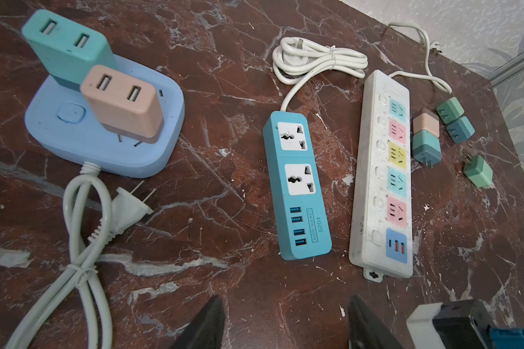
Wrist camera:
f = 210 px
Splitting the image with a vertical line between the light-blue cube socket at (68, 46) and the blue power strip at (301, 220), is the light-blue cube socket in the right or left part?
left
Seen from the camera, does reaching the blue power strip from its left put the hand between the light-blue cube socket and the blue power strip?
yes
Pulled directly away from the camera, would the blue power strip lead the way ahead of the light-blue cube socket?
yes
